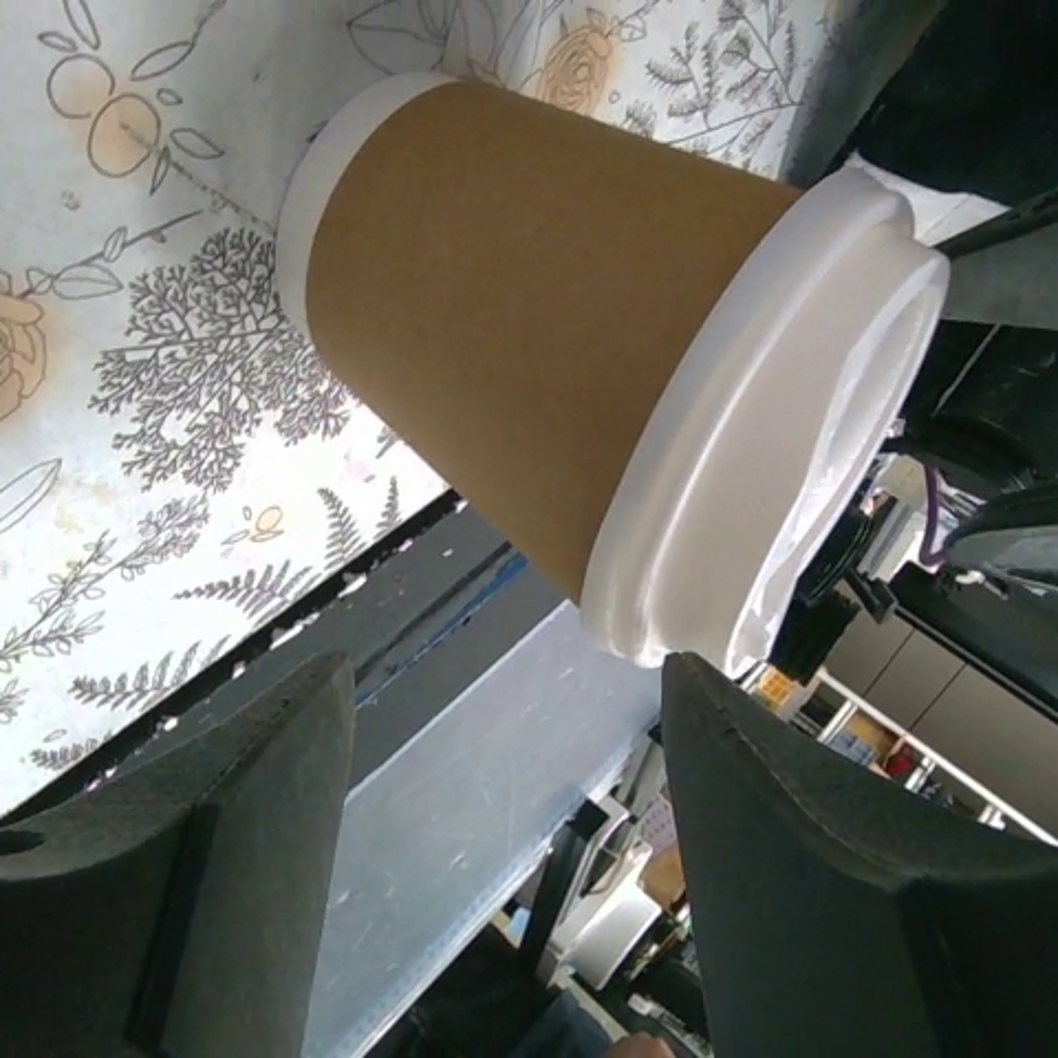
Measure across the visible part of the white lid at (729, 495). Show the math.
Actual size ≈ 7.9 cm
Endpoints: (639, 661), (894, 195)
Apparent size = √((894 - 639)² + (661 - 195)²) = 531 px
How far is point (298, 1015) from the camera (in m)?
0.114
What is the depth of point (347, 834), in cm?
38.9
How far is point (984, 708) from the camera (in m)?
4.292
